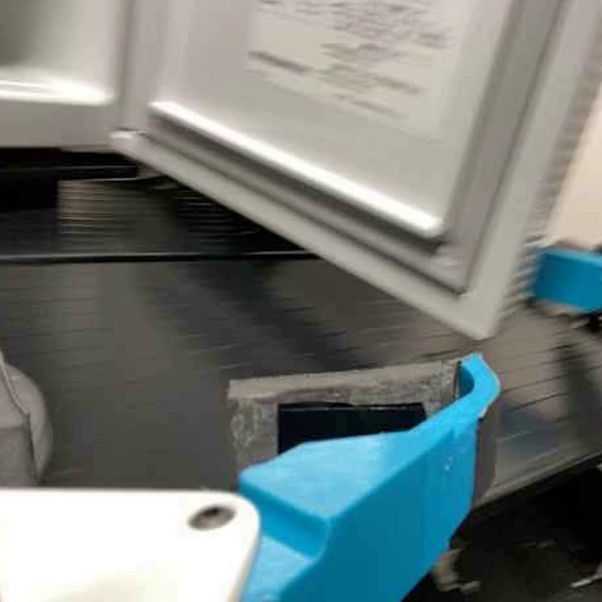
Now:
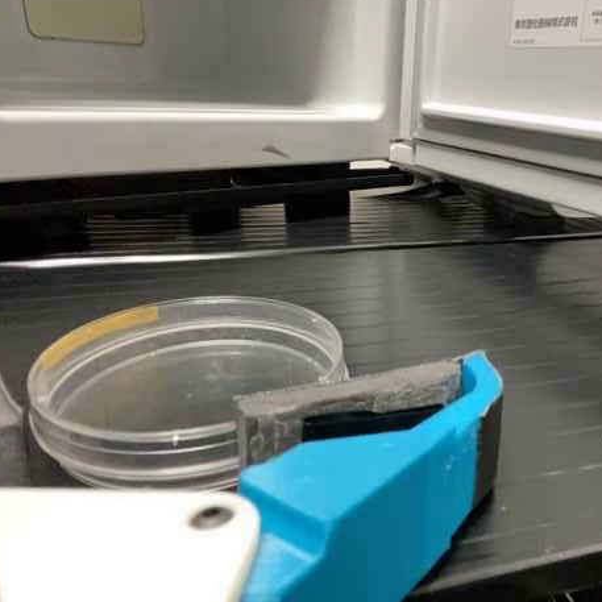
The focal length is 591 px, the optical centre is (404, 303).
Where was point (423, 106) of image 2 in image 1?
[153, 103]
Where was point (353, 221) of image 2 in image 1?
[61, 214]
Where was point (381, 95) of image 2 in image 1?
[107, 80]
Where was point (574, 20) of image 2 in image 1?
[303, 70]
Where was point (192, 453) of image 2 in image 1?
out of view
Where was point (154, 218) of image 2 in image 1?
out of view
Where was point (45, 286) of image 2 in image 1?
out of view
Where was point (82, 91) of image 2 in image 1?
out of view
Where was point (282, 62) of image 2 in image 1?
out of view
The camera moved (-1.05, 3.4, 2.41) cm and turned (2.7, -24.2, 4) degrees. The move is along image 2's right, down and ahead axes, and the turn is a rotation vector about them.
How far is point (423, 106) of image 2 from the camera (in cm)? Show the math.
Same point in image 1: (153, 103)
Lens distortion: small
Corrected for the turn = (153, 103) rotated by (-2.7, 24.2, -4) degrees = (407, 157)
Shift in y = 157 - 106 = 51 px
Pixels from centre = 157 - 303 = -146 px
Depth = (focal length * move down - pixels from centre * move ahead) / shift = (591 * 3.4 - (-146) * 2.41) / 51 = (2009.4 - (-351.86)) / 51 = 2361.26 / 51 = 46.3 cm
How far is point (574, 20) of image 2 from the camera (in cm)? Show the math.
Same point in image 1: (303, 70)
Lens distortion: small
Corrected for the turn = (303, 70) rotated by (-2.7, 24.2, -4) degrees = (541, 98)
Shift in y = 98 - 20 = 78 px
Pixels from centre = 98 - 303 = -205 px
Depth = (focal length * move down - pixels from centre * move ahead) / shift = (591 * 3.4 - (-205) * 2.41) / 78 = (2009.4 - (-494.05)) / 78 = 2503.45 / 78 = 32.1 cm
